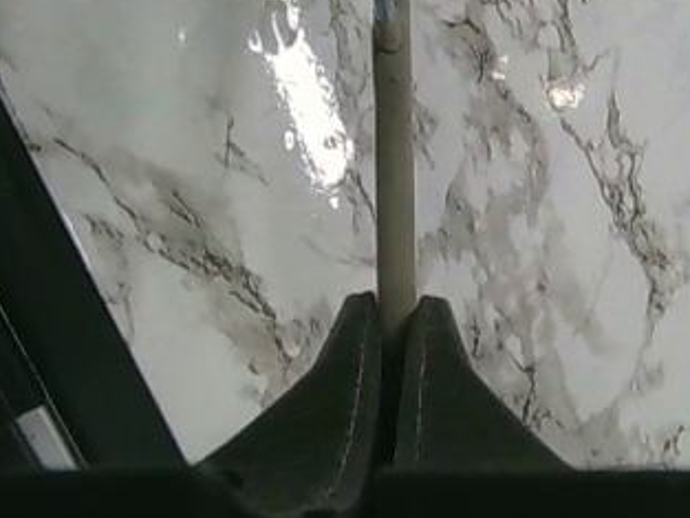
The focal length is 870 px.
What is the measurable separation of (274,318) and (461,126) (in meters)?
0.100

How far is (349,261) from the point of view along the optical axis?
1.077 feet

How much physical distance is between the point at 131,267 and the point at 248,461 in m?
0.235

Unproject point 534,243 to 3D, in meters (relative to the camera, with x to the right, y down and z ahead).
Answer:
(0.077, -0.006, 0.348)

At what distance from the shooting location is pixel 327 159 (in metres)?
0.315

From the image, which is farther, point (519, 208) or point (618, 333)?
point (618, 333)

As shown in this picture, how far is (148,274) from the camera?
1.016ft

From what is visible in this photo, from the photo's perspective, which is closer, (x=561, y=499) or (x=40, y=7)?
(x=561, y=499)

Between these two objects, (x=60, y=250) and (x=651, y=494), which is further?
(x=60, y=250)

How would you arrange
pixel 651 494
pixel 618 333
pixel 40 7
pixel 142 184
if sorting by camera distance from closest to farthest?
pixel 651 494, pixel 40 7, pixel 142 184, pixel 618 333

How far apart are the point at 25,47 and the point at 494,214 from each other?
0.582 feet

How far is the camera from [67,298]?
30.7 cm

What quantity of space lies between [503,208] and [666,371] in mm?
120

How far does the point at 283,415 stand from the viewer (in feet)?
0.312

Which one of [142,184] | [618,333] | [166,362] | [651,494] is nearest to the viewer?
[651,494]

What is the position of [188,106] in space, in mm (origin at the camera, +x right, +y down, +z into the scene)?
(-52, -52, 297)

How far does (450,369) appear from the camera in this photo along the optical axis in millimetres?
107

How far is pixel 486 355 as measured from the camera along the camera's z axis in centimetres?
35.7

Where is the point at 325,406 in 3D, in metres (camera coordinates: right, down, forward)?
(-0.002, 0.016, 0.096)

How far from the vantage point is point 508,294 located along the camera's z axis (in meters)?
0.351

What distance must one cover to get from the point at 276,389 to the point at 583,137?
0.156 meters

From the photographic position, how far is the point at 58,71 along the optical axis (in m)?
0.283
